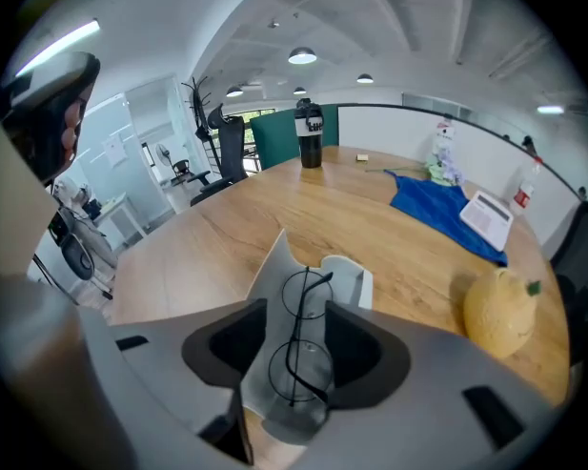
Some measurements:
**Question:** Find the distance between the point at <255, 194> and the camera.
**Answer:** Roughly 0.345 m.

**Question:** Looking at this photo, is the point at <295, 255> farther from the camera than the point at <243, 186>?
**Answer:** No.

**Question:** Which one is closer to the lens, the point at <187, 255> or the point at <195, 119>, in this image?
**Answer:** The point at <187, 255>.

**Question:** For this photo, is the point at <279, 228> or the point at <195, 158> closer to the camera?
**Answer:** The point at <279, 228>.

